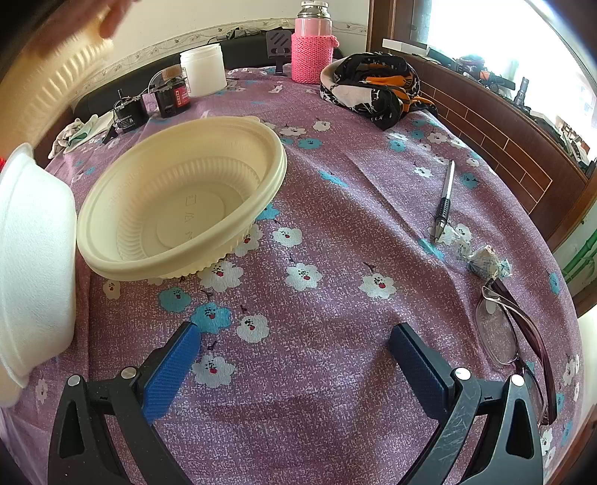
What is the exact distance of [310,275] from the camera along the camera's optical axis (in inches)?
5.19

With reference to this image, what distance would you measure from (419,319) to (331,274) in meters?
0.059

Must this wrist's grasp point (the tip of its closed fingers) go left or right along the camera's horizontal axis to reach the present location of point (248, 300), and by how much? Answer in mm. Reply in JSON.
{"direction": "left", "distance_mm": 27}

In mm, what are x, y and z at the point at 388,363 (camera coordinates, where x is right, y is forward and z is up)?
(49, 103, -55)

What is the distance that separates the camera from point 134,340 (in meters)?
0.106

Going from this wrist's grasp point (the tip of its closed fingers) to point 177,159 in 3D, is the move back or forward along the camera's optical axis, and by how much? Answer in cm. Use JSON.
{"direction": "forward", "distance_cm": 3.1}

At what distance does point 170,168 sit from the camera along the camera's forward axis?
16.0 cm

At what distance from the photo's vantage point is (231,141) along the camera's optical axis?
0.157 m

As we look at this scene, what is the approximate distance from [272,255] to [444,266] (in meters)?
0.115

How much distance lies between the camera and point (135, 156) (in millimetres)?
136

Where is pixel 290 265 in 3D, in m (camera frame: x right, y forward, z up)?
(-0.003, 0.136, -0.005)

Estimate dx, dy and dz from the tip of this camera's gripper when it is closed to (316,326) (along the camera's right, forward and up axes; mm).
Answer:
(11, -14, 1)

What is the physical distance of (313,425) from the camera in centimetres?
8.7

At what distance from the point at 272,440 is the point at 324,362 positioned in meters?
0.048

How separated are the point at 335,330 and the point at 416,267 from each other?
2.64 inches

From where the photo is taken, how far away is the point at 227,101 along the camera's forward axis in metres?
0.300

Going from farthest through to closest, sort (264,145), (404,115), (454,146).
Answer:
(404,115), (454,146), (264,145)

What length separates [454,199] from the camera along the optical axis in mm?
170

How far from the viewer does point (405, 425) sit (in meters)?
0.082

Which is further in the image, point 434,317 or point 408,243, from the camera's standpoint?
point 408,243

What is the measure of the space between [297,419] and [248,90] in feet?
1.523

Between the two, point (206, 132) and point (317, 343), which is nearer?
point (317, 343)

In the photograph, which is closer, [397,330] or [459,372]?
[459,372]

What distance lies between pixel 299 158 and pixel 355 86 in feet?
0.555

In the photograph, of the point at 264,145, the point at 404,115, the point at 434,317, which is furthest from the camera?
the point at 404,115

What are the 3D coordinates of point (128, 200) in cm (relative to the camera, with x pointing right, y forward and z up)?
(-12.9, 13.9, 4.4)

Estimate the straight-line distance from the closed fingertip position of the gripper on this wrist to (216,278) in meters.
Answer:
0.054
